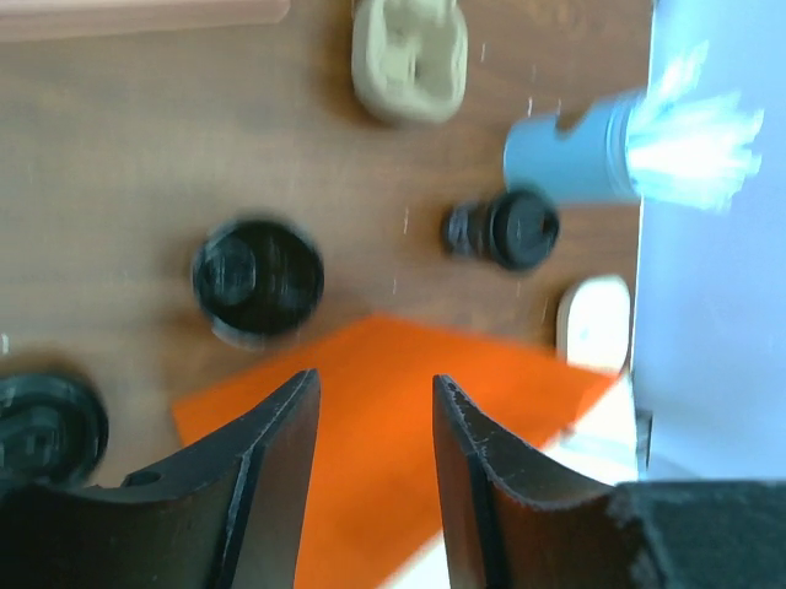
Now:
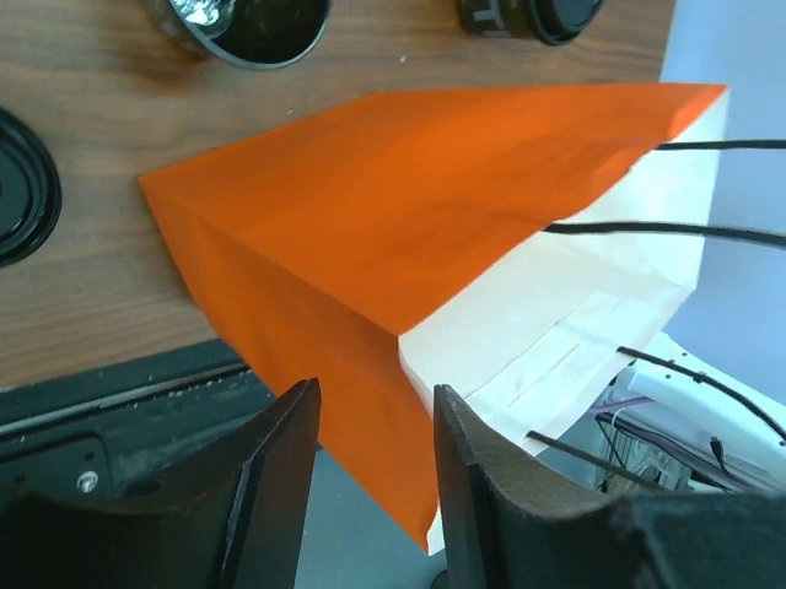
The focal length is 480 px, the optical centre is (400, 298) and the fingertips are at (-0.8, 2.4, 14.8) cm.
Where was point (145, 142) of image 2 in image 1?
[179, 377]
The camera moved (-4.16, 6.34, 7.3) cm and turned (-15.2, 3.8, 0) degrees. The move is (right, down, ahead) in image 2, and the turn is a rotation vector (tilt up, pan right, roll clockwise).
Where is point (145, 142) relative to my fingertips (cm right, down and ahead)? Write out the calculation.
In image 1: (179, 377)
Lens distortion: small
Corrected for the turn = (179, 377) rotated by (15.2, -3.8, 0) degrees = (141, 249)
Parallax in y = 249 - 142 = 107 px
Pixels from centre = 249 - 298 = -49 px
Depth = (focal length × move down - pixels from centre × move ahead) / parallax = (480 × 6.34 - (-49) × 7.3) / 107 = (3043.2 - (-357.7)) / 107 = 3400.9 / 107 = 31.8 cm
Right of the camera ≈ -17.1 cm
Down from the camera ≈ -10.4 cm
From the fingertips = (right, down, depth) - fingertips = (-17.1, -10.4, 31.8) - (-0.8, 2.4, 14.8) = (-16.3, -12.8, 17.0) cm
Between the fingers? no
